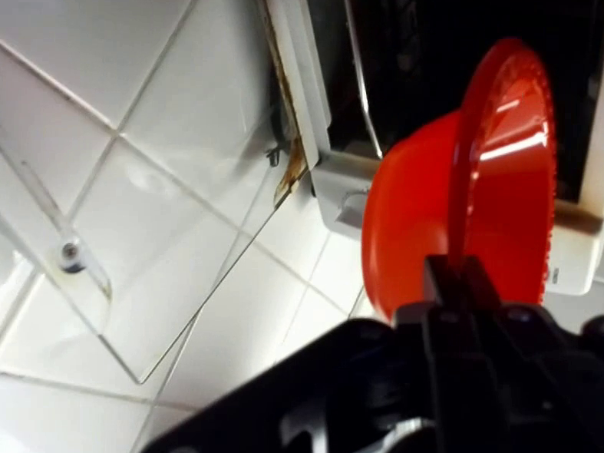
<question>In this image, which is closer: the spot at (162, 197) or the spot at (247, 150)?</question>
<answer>The spot at (162, 197)</answer>
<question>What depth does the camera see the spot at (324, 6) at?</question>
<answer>31.0 centimeters</answer>
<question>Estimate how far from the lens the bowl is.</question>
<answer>18.5 centimeters</answer>
